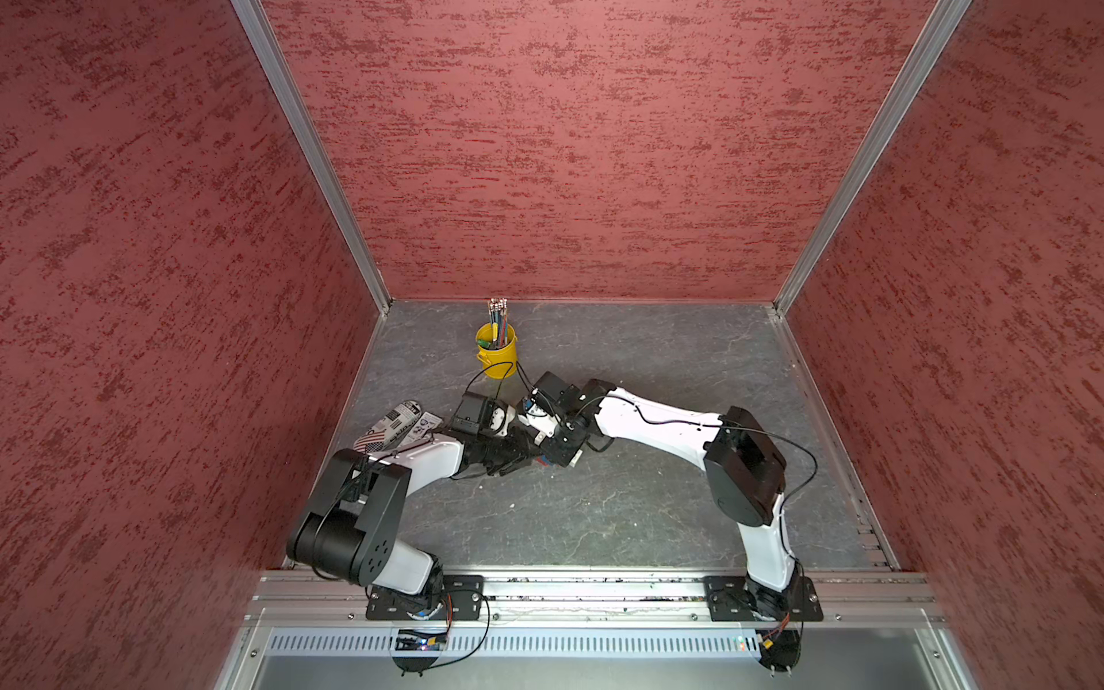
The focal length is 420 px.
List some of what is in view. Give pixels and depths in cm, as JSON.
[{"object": "aluminium front rail", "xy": [518, 601], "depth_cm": 76.8}, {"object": "coloured pencils bundle", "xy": [499, 315], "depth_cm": 97.7}]
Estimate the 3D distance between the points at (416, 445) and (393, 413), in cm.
42.1
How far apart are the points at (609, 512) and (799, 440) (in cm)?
48.0
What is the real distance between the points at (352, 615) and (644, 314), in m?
0.952
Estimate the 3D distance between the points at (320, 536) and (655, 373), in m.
0.814
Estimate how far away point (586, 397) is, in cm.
65.1
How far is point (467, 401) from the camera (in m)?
0.760
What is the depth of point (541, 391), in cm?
71.3
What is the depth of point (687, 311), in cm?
122.3
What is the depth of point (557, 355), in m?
1.118
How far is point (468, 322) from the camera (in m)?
1.181
